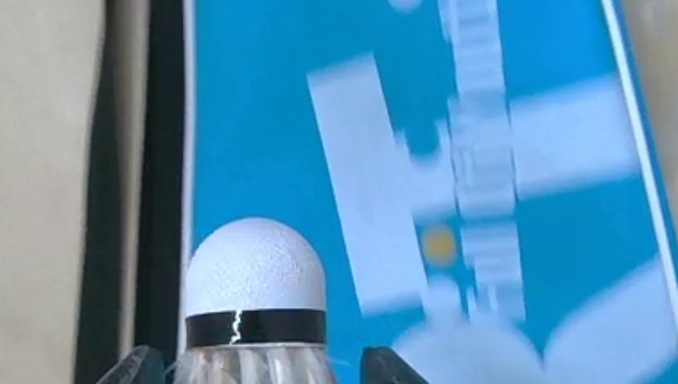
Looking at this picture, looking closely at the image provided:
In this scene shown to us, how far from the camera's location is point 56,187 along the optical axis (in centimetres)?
29.8

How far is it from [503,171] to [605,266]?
4.5 cm

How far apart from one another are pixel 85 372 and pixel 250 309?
0.18 meters

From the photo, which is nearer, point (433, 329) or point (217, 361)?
point (217, 361)

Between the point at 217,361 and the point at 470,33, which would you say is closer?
the point at 217,361

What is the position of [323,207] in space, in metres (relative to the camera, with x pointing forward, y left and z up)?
(0.276, 0.006, -0.006)

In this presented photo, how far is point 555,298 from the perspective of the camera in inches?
10.31

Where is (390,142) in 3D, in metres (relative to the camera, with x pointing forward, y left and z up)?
(0.272, -0.017, 0.016)

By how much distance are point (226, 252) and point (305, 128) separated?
0.452 feet

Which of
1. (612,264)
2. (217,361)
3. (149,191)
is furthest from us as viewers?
(149,191)

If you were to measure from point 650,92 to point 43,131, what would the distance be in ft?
0.73

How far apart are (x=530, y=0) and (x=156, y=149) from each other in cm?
13.6

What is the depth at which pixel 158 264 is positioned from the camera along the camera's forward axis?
28.3 cm

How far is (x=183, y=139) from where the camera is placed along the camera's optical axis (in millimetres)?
283

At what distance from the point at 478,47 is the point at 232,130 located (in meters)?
0.09

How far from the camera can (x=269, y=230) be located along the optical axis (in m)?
0.15

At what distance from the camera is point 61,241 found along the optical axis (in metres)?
0.29

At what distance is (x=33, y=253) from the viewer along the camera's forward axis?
29.6 cm

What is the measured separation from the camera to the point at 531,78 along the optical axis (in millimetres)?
262

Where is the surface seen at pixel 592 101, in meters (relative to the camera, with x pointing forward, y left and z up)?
(0.258, -0.079, 0.028)

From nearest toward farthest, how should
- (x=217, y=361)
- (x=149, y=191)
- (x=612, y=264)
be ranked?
(x=217, y=361), (x=612, y=264), (x=149, y=191)

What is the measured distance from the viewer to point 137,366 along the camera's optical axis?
0.12 meters

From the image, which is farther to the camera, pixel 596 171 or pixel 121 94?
pixel 121 94
